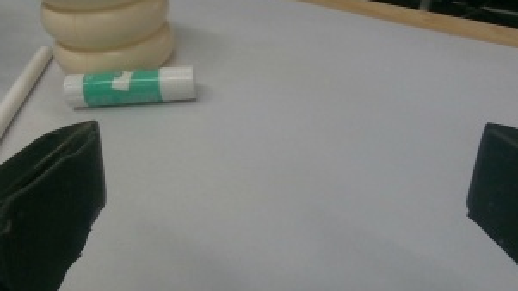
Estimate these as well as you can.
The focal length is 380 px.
The longest side of the green glue stick seen at (128, 90) is approximately four inches.
The green glue stick seen at (128, 90) measures one inch across.
The camera is separated from the green glue stick seen at (128, 90) by eleven inches.
